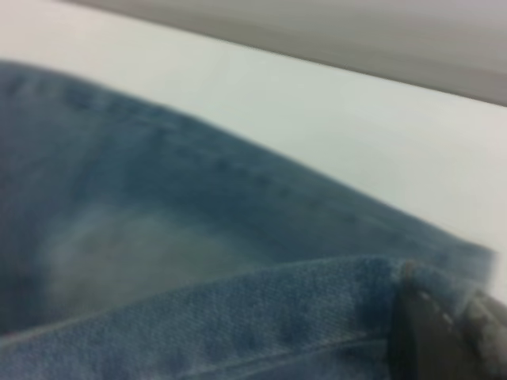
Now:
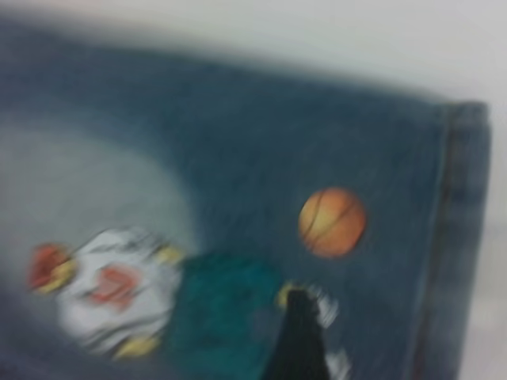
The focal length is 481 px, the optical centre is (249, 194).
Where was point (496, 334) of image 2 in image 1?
out of view
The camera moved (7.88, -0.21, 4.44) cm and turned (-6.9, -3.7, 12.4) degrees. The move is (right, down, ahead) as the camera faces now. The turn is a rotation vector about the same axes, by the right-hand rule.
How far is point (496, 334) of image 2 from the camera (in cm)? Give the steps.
Match in image 1: out of view, so can't triangulate
Depth by eye ≈ 22.6 cm
